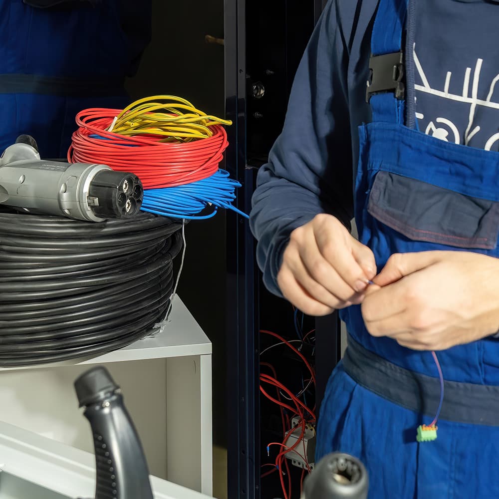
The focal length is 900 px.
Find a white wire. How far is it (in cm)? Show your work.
Location: (179, 270)
Endpoints: (167, 319), (184, 218)
Apparent span = sqrt((184 - 167)^2 + (319 - 218)^2) = 102 px
True span: about 14.9 cm
Distance from the camera = focal length * true span / apparent span = 900 * 14.9 / 102 = 131.5 cm
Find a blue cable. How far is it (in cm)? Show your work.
Location: (194, 198)
Endpoints: (142, 206), (240, 186)
Apparent span = sqrt((240 - 142)^2 + (206 - 186)^2) = 100 px
True span: about 13.5 cm
Distance from the camera = focal length * true span / apparent span = 900 * 13.5 / 100 = 121.5 cm
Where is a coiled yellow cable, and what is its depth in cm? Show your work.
Location: (165, 119)
Endpoints: (118, 116), (231, 123)
Apparent span = sqrt((231 - 118)^2 + (123 - 116)^2) = 113 px
True span: about 15.9 cm
Distance from the camera = focal length * true span / apparent span = 900 * 15.9 / 113 = 126.6 cm
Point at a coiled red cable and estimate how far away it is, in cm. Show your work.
Location: (145, 151)
Endpoints: (73, 138), (218, 163)
Apparent span = sqrt((218 - 73)^2 + (163 - 138)^2) = 147 px
True span: about 19.9 cm
Distance from the camera = focal length * true span / apparent span = 900 * 19.9 / 147 = 121.8 cm
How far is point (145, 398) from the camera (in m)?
1.459
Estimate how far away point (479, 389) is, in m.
0.855
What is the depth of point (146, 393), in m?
1.458
